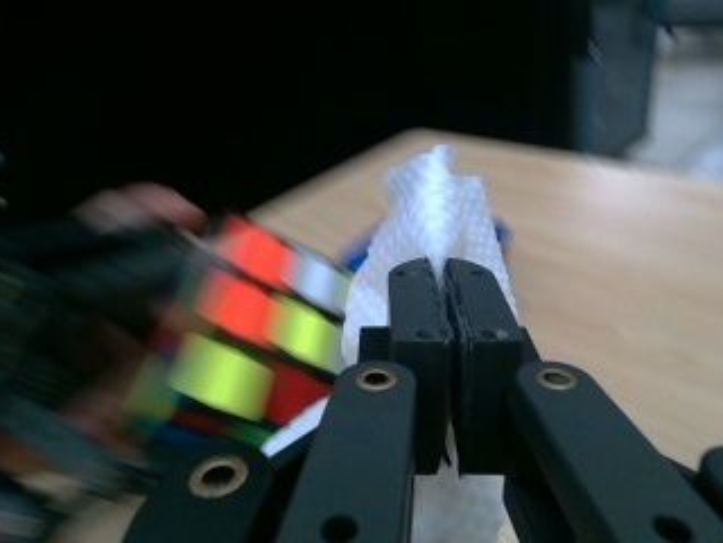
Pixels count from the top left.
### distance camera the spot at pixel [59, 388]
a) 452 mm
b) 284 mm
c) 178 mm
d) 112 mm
c

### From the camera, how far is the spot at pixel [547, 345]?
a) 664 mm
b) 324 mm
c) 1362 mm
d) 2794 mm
b

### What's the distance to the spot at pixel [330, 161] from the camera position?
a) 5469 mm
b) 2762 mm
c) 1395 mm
c

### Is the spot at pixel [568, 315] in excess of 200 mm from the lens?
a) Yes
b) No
a

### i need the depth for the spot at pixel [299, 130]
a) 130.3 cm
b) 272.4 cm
a

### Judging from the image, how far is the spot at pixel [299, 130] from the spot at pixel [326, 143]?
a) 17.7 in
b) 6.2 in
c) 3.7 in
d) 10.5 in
c

